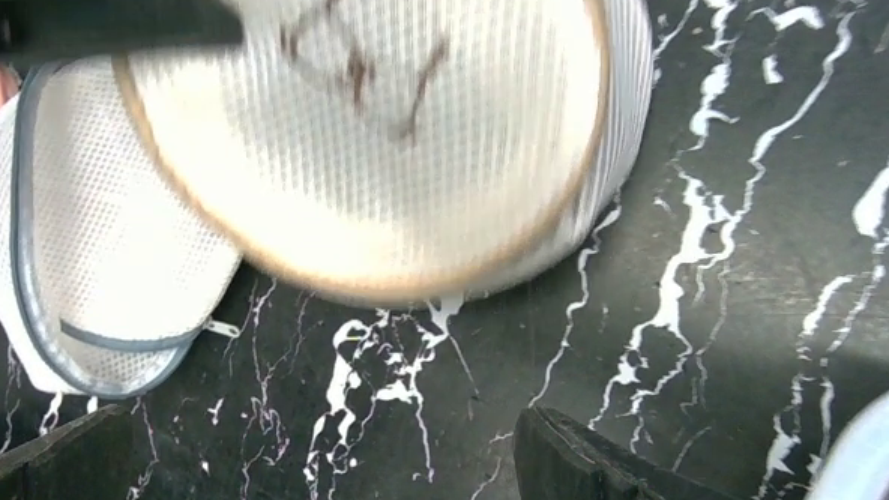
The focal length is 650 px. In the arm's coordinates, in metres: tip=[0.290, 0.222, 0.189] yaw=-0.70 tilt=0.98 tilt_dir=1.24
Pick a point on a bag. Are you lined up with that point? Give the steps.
Bag: pixel (397, 128)
Where the gripper would land if it went straight down: (510, 381)
Gap right in the image ≈ -0.009 m
Gap up in the image ≈ 0.089 m
Image right, in the arm's axes = (cos(yaw), sin(yaw)) = (cos(-0.70), sin(-0.70)) = (0.765, -0.644)
Image up, in the arm's axes = (-sin(yaw), cos(yaw)) = (0.644, 0.765)
Move = gap right × image right + gap up × image up = -0.009 × (0.765, -0.644) + 0.089 × (0.644, 0.765) = (0.050, 0.074) m
New position = tip + move = (0.290, 0.222) + (0.050, 0.074) = (0.340, 0.296) m
Length of the move = √(0.050² + 0.074²) = 0.089 m
Lined up (within 0.02 m)? 0.089 ≥ 0.02, so no
